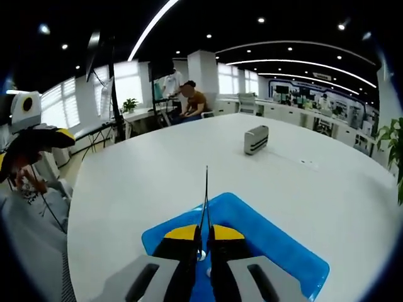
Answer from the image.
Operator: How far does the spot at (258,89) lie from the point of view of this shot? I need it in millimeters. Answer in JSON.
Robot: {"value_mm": 5699}
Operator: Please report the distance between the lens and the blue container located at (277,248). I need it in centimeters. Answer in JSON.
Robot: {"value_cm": 10.5}
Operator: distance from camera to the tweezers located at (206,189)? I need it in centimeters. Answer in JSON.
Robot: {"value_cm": 24.0}
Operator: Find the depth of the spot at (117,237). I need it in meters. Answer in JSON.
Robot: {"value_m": 0.151}
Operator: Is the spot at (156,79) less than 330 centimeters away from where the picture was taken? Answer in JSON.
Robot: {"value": true}
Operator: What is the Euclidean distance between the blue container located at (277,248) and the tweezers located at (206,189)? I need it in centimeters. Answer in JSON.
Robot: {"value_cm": 16.0}
